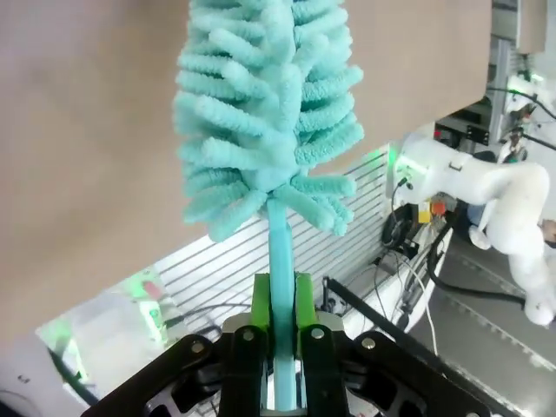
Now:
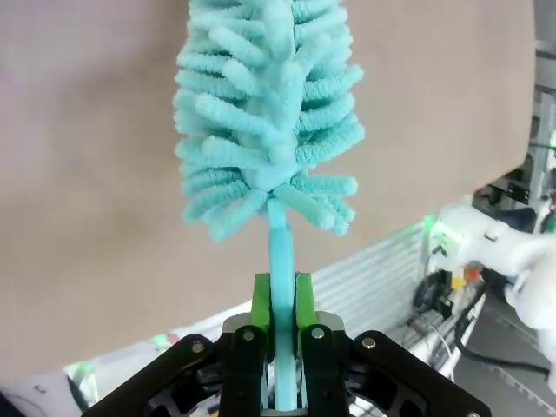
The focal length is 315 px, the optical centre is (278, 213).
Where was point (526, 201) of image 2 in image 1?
[485, 143]
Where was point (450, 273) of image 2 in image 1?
[416, 206]
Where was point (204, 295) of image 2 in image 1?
[180, 224]
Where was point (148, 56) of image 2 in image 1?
out of view
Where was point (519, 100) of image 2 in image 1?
[477, 37]
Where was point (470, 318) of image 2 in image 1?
[439, 253]
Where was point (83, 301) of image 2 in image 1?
[56, 243]
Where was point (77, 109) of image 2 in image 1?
[47, 32]
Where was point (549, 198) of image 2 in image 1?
[509, 140]
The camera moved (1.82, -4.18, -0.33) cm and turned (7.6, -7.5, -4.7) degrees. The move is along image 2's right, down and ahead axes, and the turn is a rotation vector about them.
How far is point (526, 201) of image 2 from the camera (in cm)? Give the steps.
In image 1: (485, 143)
Lens distortion: too large to triangulate
Depth by eye ≈ 139.2 cm
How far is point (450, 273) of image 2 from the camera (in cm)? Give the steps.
In image 1: (416, 206)
Lens distortion: too large to triangulate
Depth by eye ≈ 83.3 cm
